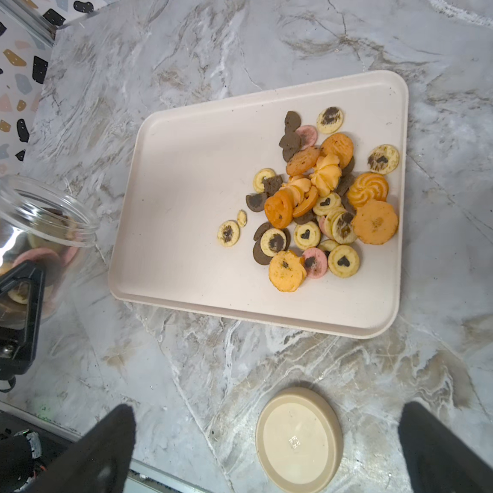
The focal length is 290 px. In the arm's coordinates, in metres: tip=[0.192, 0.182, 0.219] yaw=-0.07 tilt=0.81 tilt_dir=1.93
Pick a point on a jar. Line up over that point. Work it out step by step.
Jar: at (28, 223)
Where the gripper would land: (355, 366)
Gap right in the picture ≈ -0.214 m
Gap up in the picture ≈ 0.101 m
Picture right, in the arm's axes = (cos(yaw), sin(yaw)) = (cos(-0.07), sin(-0.07)) = (0.998, -0.070)
Picture up, in the arm's axes = (-sin(yaw), cos(yaw)) = (0.070, 0.998)
Move = gap right × picture right + gap up × picture up = -0.214 × (0.998, -0.070) + 0.101 × (0.070, 0.998) = (-0.207, 0.116) m
Target = tip + move = (0.192, 0.182) + (-0.207, 0.116) = (-0.015, 0.298) m
Distance to move = √((-0.207)² + 0.116²) = 0.237 m
Lined up already (within 0.02 m)? 0.237 ≥ 0.02, so no
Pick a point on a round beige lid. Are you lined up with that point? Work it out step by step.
Round beige lid: at (298, 437)
Where the gripper would land: (355, 366)
Gap right in the picture ≈ -0.051 m
Gap up in the picture ≈ -0.059 m
Picture right, in the arm's axes = (cos(yaw), sin(yaw)) = (cos(-0.07), sin(-0.07)) = (0.998, -0.070)
Picture up, in the arm's axes = (-sin(yaw), cos(yaw)) = (0.070, 0.998)
Move = gap right × picture right + gap up × picture up = -0.051 × (0.998, -0.070) + (-0.059) × (0.070, 0.998) = (-0.055, -0.055) m
Target = tip + move = (0.192, 0.182) + (-0.055, -0.055) = (0.137, 0.127) m
Distance to move = √((-0.055)² + (-0.055)²) = 0.078 m
Lined up (within 0.02 m)? 0.078 ≥ 0.02, so no
